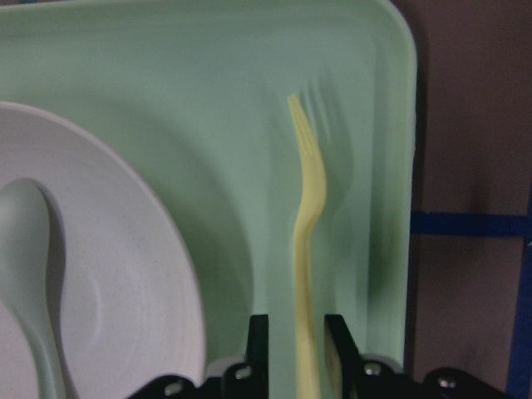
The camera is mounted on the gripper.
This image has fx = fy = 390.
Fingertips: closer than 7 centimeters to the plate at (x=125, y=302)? no
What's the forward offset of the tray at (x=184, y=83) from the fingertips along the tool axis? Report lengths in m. That'd be 0.03 meters.
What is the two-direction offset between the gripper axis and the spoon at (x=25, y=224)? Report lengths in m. Shift 0.13 meters to the left and 0.04 meters up.
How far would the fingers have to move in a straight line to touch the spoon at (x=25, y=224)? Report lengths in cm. Roughly 14 centimeters.
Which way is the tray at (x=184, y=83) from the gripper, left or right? Left, no doubt.
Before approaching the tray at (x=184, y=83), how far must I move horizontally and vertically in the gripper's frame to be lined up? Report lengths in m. In the end effector's frame, pointing the fingers straight at the tray at (x=184, y=83) calls for a shift of 0.05 meters to the left and 0.11 meters up.
